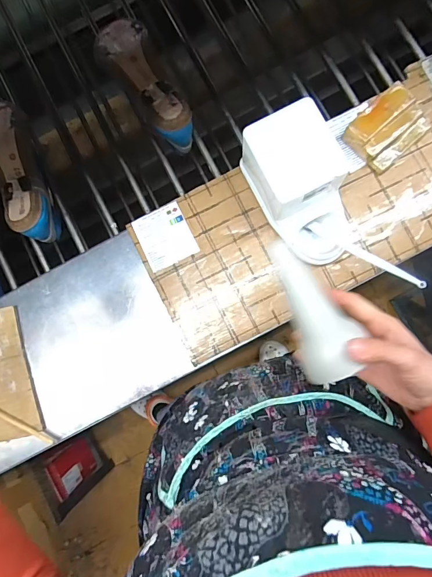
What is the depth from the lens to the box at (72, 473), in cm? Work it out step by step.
Edge pixels: (51, 484), (96, 451)
Real size parallel to the image plane ~ 16.6 cm
Apparent size = sqrt((96 - 51)**2 + (484 - 451)**2) = 56 px
Focal length ~ 380 px
Depth = focal length * real size / apparent size = 380 * 16.6 / 56 = 112.6 cm
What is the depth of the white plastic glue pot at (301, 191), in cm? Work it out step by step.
Edge pixels: (264, 117), (338, 259)
Real size parallel to the image plane ~ 21.0 cm
Apparent size = sqrt((338 - 264)**2 + (259 - 117)**2) = 160 px
Depth = focal length * real size / apparent size = 380 * 21.0 / 160 = 49.9 cm
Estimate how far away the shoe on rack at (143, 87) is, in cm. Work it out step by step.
Edge pixels: (110, 23), (182, 153)
Real size parallel to the image plane ~ 24.2 cm
Apparent size = sqrt((182 - 110)**2 + (153 - 23)**2) = 149 px
Depth = focal length * real size / apparent size = 380 * 24.2 / 149 = 61.7 cm
